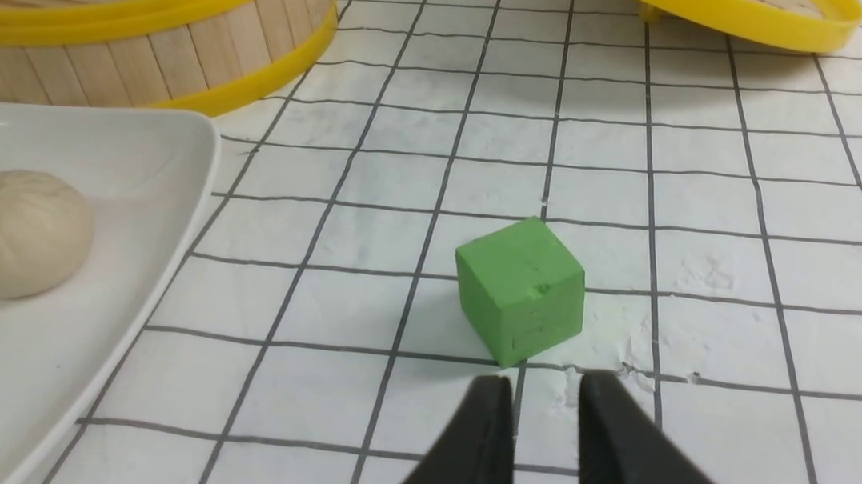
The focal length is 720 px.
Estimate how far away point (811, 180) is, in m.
0.35
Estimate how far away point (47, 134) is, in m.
0.34
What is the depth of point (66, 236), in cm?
27.7
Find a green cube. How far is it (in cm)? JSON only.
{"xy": [522, 289], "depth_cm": 25.1}
